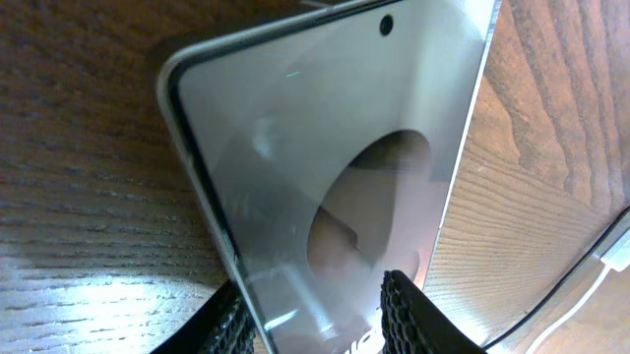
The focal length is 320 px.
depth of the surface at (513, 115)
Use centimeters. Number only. 12.5
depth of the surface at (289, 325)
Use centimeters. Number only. 10.2
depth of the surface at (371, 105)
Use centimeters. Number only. 7.1
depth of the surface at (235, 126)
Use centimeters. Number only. 5.7
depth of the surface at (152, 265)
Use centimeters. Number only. 7.7
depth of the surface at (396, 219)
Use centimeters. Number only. 10.4
